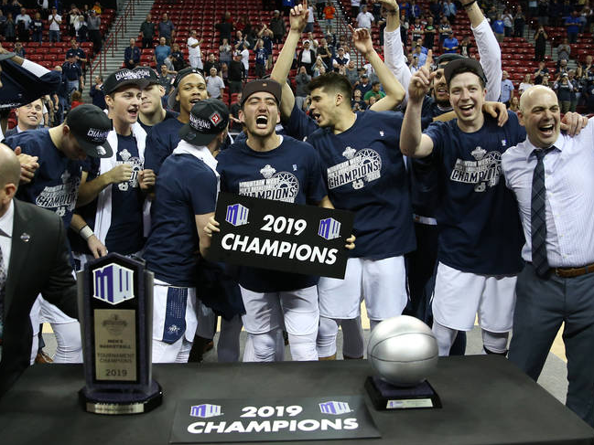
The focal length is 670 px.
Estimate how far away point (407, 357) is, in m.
2.15
